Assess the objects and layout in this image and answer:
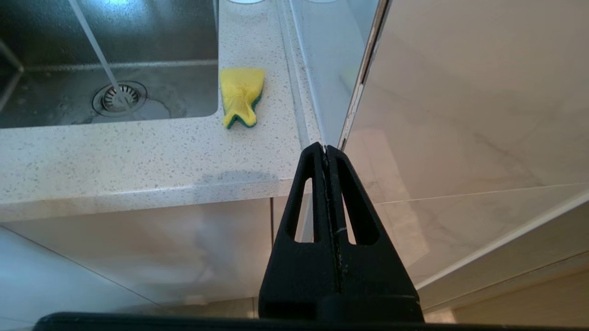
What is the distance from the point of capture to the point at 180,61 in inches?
28.82

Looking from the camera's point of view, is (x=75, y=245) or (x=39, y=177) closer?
(x=39, y=177)

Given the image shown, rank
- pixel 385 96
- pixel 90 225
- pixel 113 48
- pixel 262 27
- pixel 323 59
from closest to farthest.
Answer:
1. pixel 385 96
2. pixel 323 59
3. pixel 90 225
4. pixel 262 27
5. pixel 113 48

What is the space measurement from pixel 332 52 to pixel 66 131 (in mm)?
319

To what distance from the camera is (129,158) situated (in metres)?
0.331

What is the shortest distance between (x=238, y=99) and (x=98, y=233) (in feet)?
0.831

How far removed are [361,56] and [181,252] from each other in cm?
42.4

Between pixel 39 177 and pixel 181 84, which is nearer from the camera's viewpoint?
pixel 39 177

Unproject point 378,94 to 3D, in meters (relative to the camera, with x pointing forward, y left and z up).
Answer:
(0.207, -0.061, 0.052)

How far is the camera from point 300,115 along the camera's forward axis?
1.174 feet

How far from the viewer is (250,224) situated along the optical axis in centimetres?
41.7

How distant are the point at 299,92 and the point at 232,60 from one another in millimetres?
138

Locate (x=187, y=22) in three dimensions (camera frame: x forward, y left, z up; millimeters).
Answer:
(650, 231, 323)

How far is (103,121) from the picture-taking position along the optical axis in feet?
2.083

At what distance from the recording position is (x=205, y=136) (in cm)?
35.5

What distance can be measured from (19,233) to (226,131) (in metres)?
0.278

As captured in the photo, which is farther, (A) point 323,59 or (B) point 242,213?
(B) point 242,213

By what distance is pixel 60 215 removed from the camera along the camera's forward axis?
32.5 centimetres

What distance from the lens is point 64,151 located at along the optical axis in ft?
1.085

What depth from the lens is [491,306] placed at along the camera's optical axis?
874mm

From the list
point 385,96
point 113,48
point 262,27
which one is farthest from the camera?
point 113,48

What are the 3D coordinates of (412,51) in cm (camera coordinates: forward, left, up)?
(17.9, -7.5, 7.2)

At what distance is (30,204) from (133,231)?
0.387 feet
